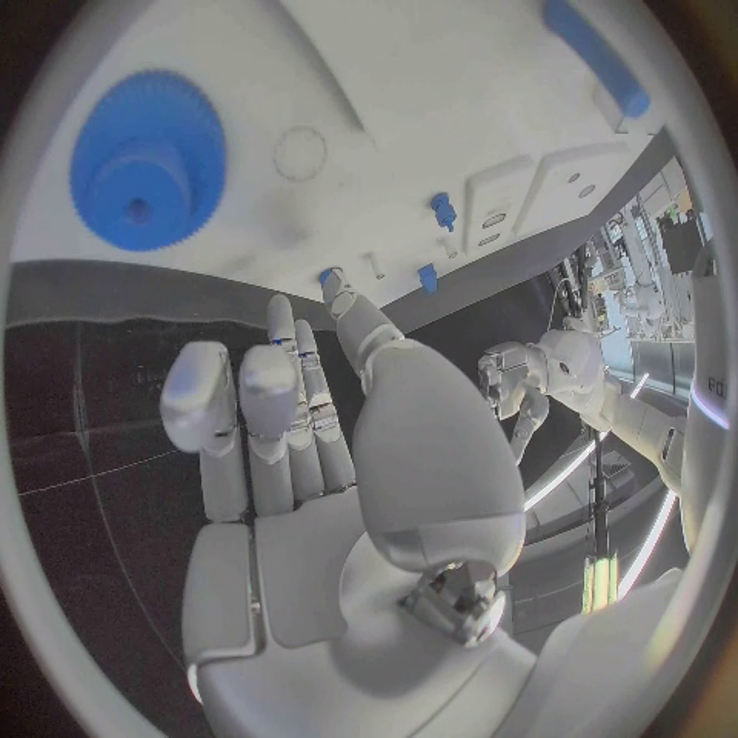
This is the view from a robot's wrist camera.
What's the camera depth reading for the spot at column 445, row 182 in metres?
0.105 m.

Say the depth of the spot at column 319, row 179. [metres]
0.083 m.

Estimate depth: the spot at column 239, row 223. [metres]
0.086 m.

